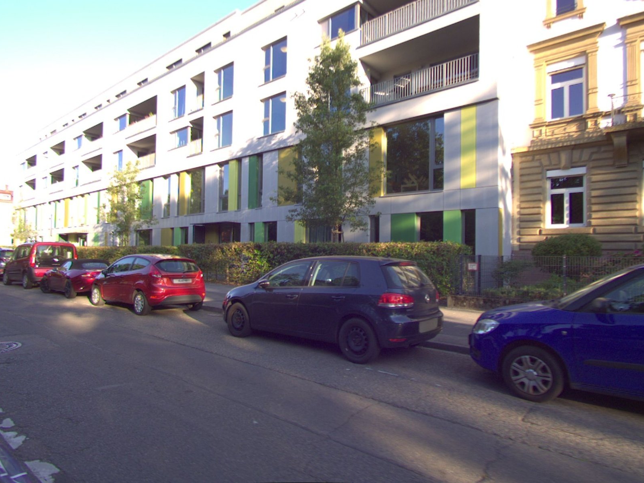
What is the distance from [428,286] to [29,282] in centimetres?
1603

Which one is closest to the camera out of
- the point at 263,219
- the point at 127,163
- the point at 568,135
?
the point at 568,135

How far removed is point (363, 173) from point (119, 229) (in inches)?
720

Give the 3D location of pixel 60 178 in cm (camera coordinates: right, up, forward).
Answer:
(-3023, 702, 4515)

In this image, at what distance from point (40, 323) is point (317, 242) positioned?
329 inches

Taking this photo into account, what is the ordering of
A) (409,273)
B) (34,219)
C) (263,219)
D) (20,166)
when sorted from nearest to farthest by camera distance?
(409,273)
(263,219)
(34,219)
(20,166)

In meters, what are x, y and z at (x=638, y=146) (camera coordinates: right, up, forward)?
(10.11, 2.95, 13.29)

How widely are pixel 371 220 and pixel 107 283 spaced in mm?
10858

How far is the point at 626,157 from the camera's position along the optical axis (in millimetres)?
13317

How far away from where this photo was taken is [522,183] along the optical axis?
50.4 feet

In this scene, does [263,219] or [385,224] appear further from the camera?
[263,219]

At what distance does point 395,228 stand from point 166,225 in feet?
59.3

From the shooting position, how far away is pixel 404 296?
549 cm

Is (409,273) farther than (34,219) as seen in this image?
No

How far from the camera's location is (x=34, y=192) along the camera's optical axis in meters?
47.4

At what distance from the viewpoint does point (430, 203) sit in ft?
52.0

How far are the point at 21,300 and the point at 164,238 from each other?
638 inches

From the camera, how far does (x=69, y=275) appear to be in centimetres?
1259

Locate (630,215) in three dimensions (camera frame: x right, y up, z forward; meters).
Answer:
(9.92, 0.83, 13.36)

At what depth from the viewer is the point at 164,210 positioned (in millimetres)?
28800

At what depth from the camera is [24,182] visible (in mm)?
49867

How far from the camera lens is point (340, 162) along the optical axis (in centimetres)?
1391

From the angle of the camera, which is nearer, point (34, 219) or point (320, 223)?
point (320, 223)
